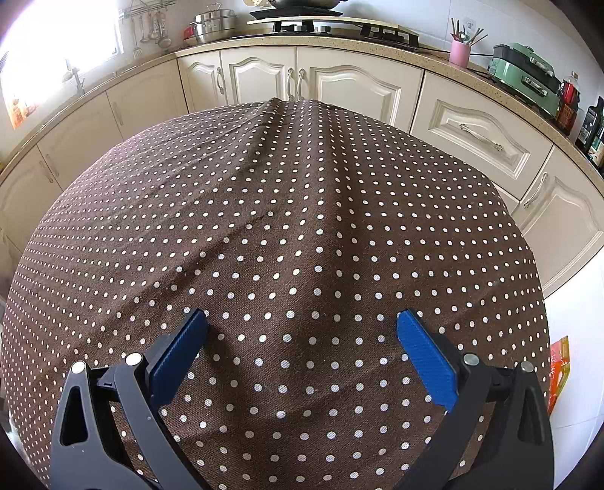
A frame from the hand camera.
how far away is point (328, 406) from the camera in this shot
Roughly 8.5 centimetres.
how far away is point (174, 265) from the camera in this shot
Roughly 12.6 centimetres.
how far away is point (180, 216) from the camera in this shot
Roughly 15.1 centimetres.
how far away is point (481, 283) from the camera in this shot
Roughly 11.9 centimetres.
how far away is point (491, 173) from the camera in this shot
Roughly 46.6 centimetres.
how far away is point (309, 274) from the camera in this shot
Roughly 12.0 centimetres.
